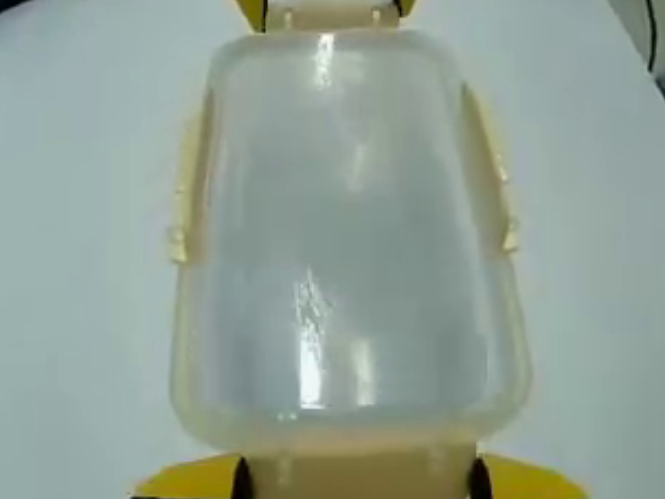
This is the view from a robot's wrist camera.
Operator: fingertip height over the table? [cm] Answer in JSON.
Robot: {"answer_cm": 9.1}
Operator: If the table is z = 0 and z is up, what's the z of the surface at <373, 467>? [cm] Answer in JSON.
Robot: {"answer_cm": 10.3}
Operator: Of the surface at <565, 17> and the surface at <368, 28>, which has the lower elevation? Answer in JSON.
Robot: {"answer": "surface at <565, 17>"}
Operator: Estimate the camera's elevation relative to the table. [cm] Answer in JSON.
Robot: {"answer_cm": 22.5}
